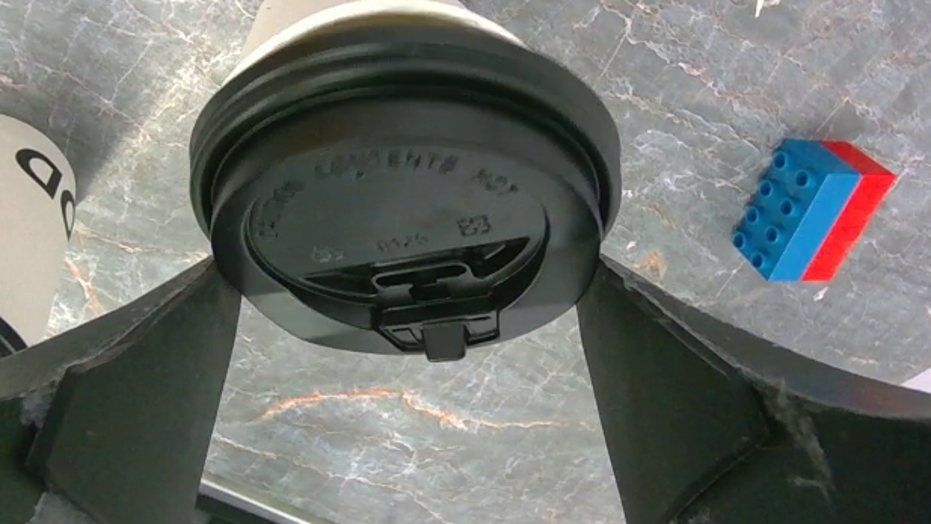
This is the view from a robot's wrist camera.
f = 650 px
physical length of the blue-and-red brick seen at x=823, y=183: 75 mm.
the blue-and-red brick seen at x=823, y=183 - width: 52 mm.
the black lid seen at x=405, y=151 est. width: 82 mm.
